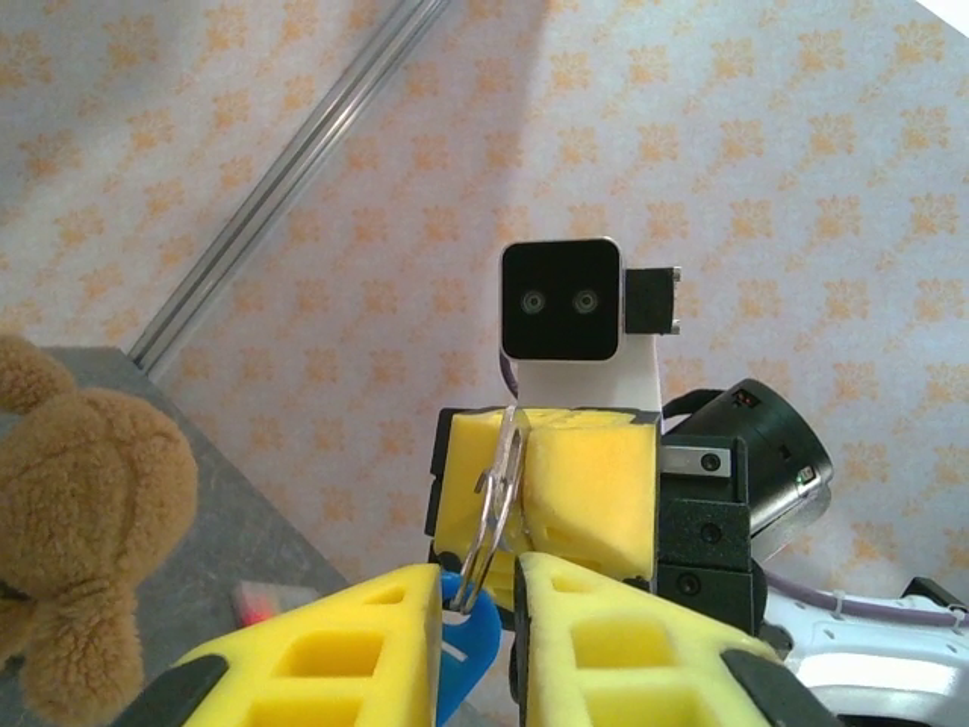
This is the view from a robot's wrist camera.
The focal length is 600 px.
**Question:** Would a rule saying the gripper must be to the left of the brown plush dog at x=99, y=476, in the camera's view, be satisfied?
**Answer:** no

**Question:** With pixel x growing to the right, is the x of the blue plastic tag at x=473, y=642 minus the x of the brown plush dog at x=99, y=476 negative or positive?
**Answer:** positive

